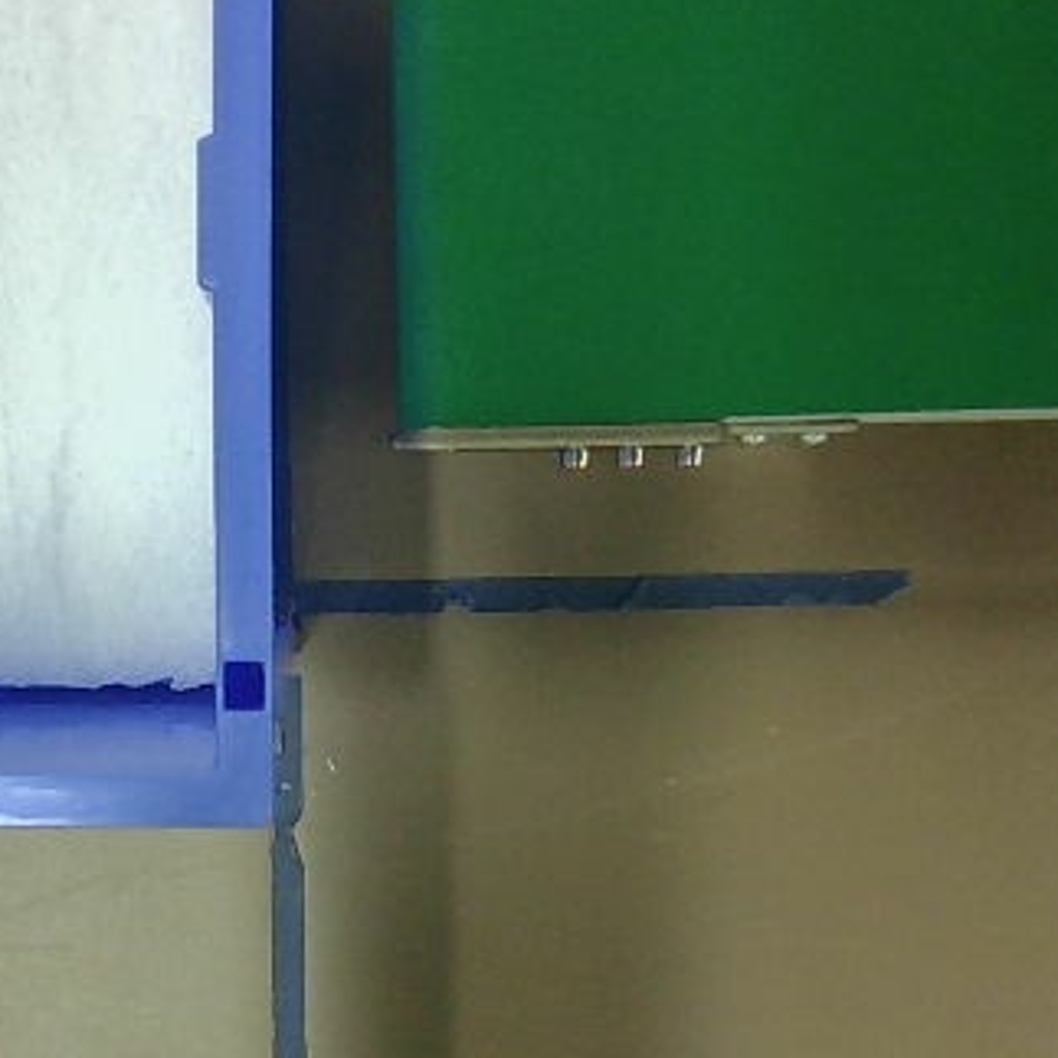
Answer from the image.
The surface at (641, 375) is 7.0 cm above the tabletop.
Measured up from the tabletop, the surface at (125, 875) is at 0.0 cm.
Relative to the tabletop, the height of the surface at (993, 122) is 6.8 cm.
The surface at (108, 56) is 2.9 cm above the tabletop.
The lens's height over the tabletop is 44.6 cm.
